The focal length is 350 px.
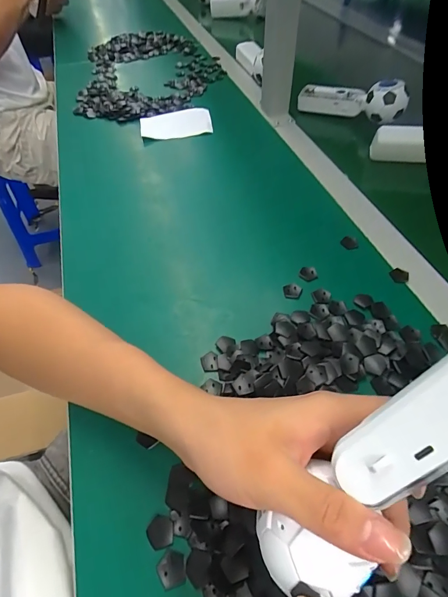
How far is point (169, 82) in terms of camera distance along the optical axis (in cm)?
68.5

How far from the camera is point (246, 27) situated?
98.4 centimetres

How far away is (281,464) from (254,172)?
418mm

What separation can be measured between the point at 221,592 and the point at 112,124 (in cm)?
65.2

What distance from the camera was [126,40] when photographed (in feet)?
2.699

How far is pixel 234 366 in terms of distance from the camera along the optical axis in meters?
0.302

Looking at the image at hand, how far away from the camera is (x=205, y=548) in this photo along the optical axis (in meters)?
0.231

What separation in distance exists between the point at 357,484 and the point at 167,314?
0.798 feet

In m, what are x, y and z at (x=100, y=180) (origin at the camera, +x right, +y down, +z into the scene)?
(-0.177, -0.169, 0.497)

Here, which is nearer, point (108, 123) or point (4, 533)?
point (4, 533)

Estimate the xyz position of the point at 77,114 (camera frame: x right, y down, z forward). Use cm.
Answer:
(-26.4, -33.2, 62.6)

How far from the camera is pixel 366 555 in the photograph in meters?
0.138

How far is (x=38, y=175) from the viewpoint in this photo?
1.091 metres

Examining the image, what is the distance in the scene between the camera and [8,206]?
52.05 inches

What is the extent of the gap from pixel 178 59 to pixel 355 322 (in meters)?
0.724

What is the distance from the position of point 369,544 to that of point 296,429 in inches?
2.09

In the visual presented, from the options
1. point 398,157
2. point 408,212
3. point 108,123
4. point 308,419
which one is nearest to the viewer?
point 308,419

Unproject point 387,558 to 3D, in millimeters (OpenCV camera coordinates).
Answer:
(64, 101, 135)

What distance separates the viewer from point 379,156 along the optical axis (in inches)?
19.56

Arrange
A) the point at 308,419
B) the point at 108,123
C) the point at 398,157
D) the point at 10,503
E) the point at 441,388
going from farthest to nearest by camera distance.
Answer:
the point at 108,123
the point at 398,157
the point at 10,503
the point at 308,419
the point at 441,388

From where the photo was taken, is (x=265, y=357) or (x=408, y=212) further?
(x=408, y=212)

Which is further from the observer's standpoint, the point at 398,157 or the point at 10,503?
the point at 398,157

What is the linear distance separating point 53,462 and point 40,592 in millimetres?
150
